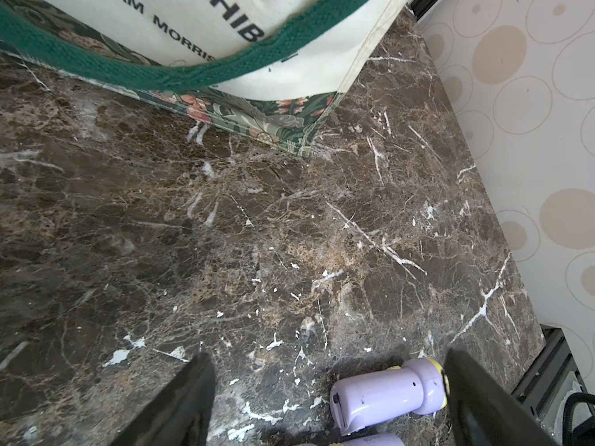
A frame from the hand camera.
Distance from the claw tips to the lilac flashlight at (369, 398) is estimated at 19.3 cm.
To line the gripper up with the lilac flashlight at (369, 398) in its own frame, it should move 3.5 cm to the right and 16.6 cm down.
